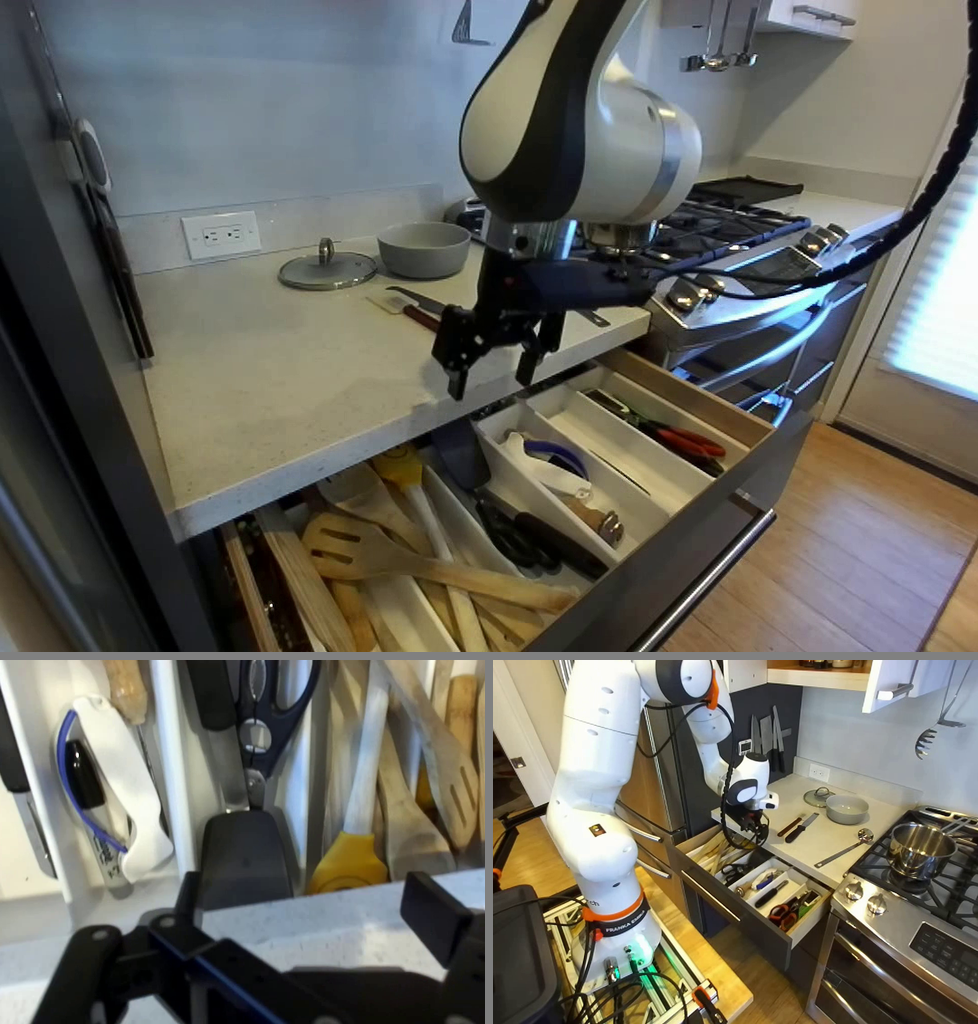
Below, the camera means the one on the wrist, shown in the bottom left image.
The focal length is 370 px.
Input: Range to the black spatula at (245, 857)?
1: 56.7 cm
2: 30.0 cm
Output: 2
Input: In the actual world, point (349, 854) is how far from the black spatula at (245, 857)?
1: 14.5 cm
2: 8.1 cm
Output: 2
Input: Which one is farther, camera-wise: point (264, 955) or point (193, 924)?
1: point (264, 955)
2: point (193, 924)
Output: 1
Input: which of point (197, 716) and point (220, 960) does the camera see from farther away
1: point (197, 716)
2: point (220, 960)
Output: 1
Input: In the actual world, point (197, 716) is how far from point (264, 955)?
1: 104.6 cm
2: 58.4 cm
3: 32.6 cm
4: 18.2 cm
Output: 4
